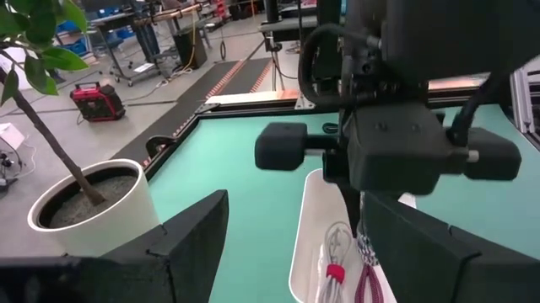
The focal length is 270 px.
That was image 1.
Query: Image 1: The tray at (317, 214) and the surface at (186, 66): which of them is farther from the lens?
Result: The surface at (186, 66).
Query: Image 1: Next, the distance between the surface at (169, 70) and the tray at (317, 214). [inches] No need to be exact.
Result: 211 in.
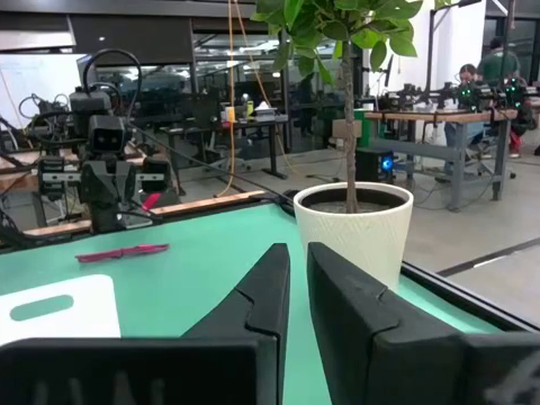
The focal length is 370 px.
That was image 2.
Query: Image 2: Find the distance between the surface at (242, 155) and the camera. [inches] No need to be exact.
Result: 176 in.
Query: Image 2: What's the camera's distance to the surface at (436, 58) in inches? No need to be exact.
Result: 147 in.
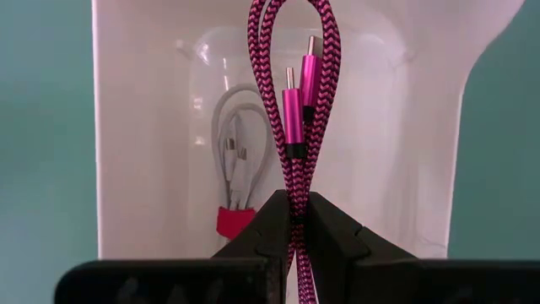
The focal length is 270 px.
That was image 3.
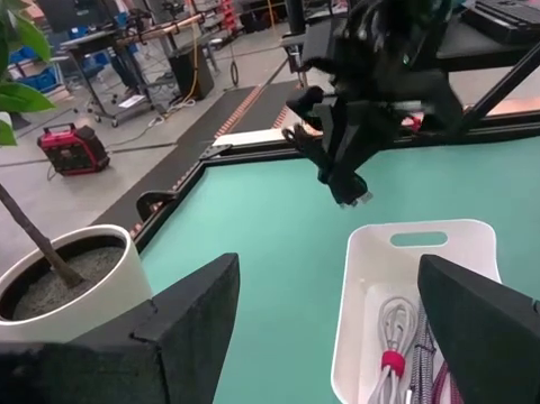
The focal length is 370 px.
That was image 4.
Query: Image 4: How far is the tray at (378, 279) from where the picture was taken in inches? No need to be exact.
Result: 16 in.
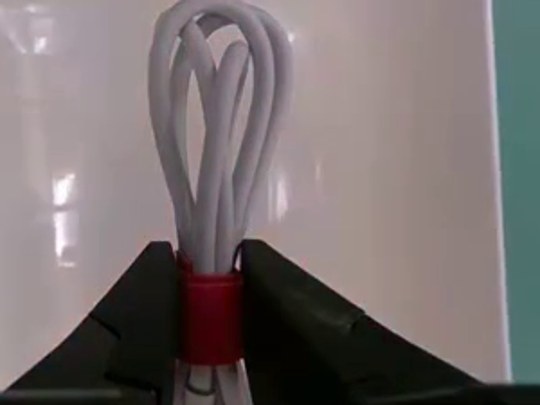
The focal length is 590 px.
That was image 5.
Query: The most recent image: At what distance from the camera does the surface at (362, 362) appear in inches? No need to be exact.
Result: 3 in.
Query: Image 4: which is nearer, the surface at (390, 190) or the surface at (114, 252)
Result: The surface at (114, 252).
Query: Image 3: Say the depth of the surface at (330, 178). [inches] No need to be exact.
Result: 6 in.
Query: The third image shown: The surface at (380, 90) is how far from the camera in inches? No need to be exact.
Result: 6 in.
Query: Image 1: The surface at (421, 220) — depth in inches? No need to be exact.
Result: 3 in.
